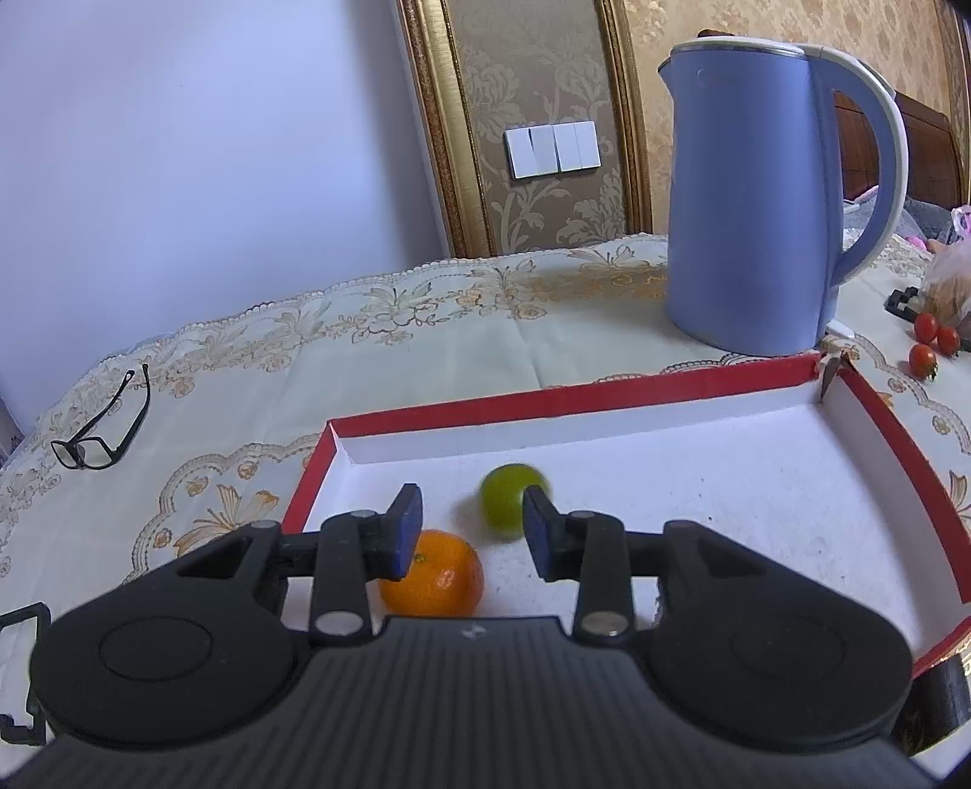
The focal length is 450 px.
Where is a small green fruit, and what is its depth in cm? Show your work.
Location: (509, 497)
Edges: (489, 527), (531, 465)
Size in pixels = √((531 - 489)² + (527 - 465)²) = 75 px
True size ≈ 3.4 cm
Distance = focal length × true size / size in pixels = 450 × 3.4 / 75 = 20.4 cm
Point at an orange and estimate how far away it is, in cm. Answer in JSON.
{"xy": [434, 580], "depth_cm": 15.9}
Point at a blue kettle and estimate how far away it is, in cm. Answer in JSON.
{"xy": [764, 201], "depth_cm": 23.4}
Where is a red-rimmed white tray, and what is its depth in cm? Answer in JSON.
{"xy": [606, 400], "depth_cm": 24.1}
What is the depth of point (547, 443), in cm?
25.2
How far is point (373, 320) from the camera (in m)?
0.444
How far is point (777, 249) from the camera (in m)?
0.246
